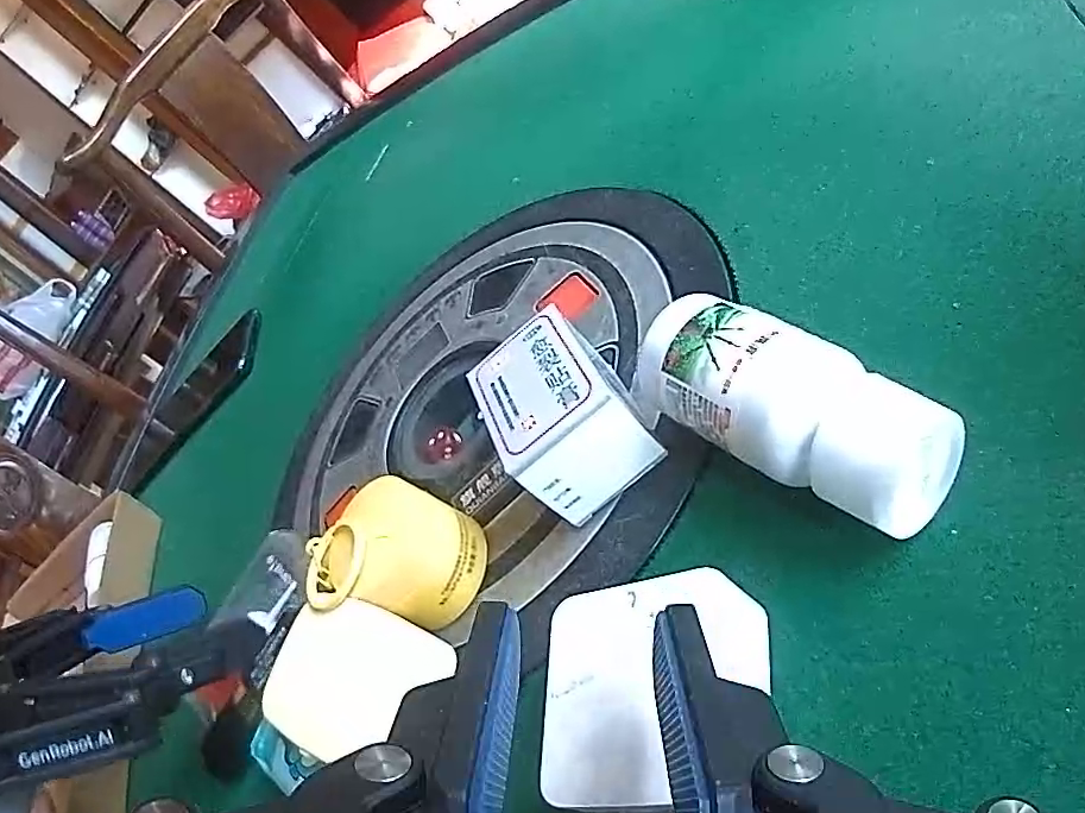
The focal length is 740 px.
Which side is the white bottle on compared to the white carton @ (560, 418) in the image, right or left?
right
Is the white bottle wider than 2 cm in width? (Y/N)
Y
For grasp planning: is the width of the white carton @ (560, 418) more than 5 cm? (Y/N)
N
